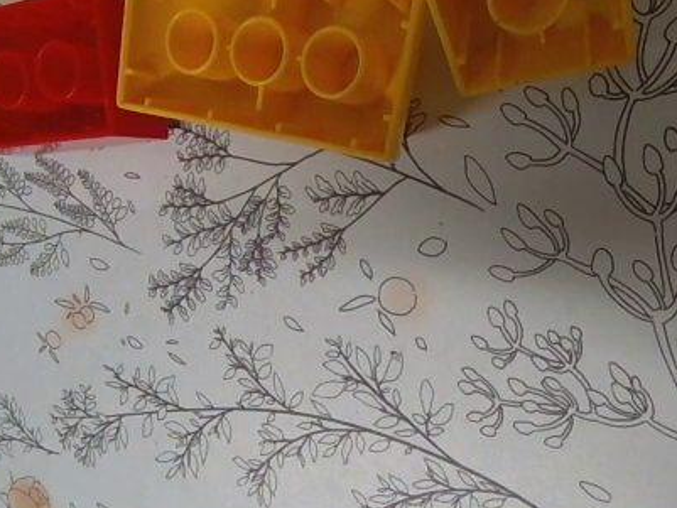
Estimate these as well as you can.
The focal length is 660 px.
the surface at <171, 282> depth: 17.3 cm
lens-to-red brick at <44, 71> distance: 15.5 cm
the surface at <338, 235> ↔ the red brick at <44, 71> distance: 7.6 cm
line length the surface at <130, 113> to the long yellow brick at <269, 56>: 4.0 cm
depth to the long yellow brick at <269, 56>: 13.4 cm
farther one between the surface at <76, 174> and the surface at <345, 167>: The surface at <76, 174>
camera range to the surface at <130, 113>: 15.4 cm
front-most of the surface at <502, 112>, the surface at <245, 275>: The surface at <502, 112>
